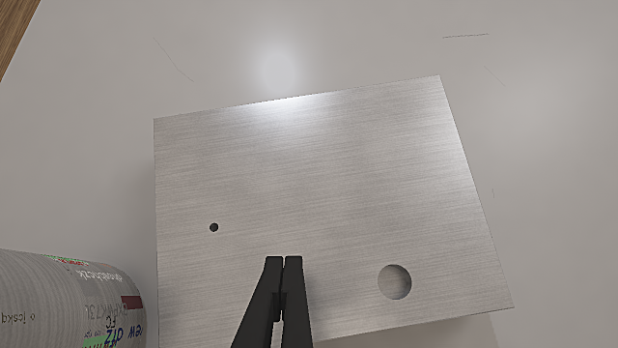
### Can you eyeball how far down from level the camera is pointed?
72°.

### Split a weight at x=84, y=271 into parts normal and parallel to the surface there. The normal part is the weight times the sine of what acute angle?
0°.

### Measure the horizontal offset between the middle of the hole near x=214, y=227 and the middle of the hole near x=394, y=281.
8.7 cm.

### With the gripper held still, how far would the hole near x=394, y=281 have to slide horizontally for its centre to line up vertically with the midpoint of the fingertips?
4.6 cm.

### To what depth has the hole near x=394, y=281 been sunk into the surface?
1.1 cm.

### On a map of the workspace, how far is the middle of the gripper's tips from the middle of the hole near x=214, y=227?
4.4 cm.

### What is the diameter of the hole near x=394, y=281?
1.5 cm.

